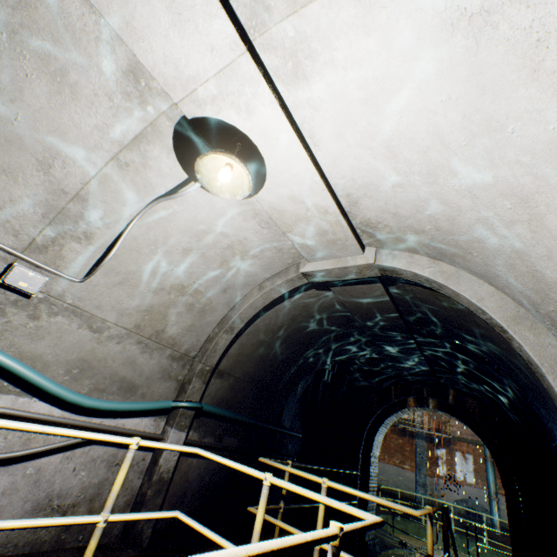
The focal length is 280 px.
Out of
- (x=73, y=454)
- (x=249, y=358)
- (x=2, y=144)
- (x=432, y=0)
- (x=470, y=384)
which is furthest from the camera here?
(x=470, y=384)

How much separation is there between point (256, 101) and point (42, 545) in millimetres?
4695

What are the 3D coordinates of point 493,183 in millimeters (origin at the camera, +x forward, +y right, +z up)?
(1694, 1310, 580)

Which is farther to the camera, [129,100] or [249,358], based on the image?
[249,358]

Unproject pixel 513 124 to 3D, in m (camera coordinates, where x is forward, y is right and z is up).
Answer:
(1.33, 1.12, 0.74)

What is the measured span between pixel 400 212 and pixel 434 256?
682mm

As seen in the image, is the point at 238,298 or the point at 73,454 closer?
the point at 73,454

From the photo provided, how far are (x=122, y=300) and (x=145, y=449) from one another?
2.04 m

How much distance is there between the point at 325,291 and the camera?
4836mm

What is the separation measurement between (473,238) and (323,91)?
5.48 feet

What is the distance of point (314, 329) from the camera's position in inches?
225

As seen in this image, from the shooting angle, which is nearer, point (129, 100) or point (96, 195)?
point (129, 100)

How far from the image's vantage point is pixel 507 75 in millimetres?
1199

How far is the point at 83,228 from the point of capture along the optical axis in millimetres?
2990

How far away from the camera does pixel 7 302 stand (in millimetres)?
2719

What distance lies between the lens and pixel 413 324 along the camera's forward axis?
203 inches

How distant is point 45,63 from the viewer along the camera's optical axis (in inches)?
87.2

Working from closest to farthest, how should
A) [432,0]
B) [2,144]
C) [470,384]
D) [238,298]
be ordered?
1. [432,0]
2. [2,144]
3. [238,298]
4. [470,384]

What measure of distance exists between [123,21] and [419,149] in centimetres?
226

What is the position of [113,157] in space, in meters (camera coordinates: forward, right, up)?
(2.77, -1.64, 1.21)

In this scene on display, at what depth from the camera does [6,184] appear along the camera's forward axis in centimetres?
254

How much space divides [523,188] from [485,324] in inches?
96.3

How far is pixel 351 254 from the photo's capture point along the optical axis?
363 cm
